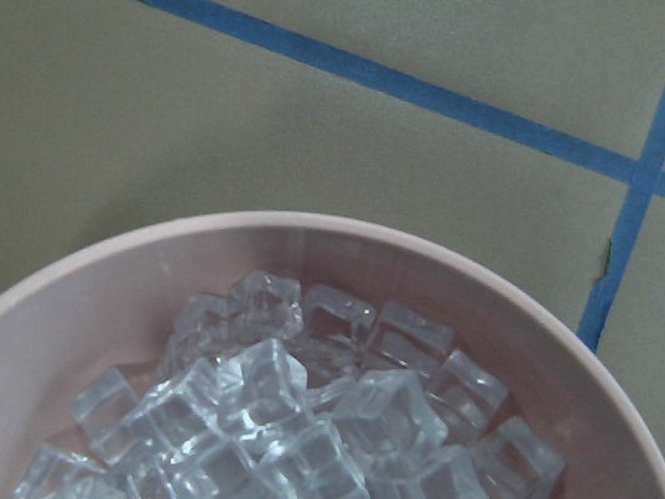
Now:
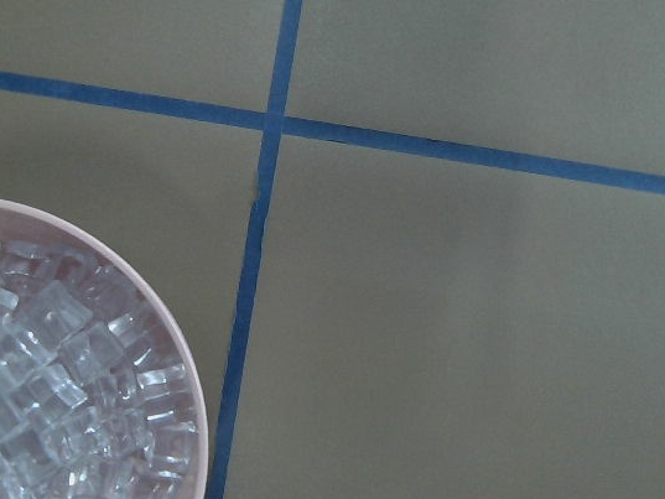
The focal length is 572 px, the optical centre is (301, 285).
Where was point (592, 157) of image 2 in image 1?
out of view
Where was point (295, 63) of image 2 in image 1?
out of view
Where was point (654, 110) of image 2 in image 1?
out of view
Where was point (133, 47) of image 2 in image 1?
[475, 35]
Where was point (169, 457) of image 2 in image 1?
out of view
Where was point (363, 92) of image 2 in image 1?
out of view
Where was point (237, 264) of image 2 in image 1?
hidden
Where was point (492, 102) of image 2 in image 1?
out of view
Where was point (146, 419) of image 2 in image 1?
out of view
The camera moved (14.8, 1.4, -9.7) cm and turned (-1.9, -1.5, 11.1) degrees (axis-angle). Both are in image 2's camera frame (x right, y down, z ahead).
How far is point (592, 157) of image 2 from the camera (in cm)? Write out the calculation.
Match in image 1: out of view, so can't triangulate
Depth by eye ~ 32.3 cm
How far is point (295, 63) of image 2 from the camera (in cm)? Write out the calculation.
Match in image 1: out of view, so can't triangulate
Depth by eye ~ 32.1 cm
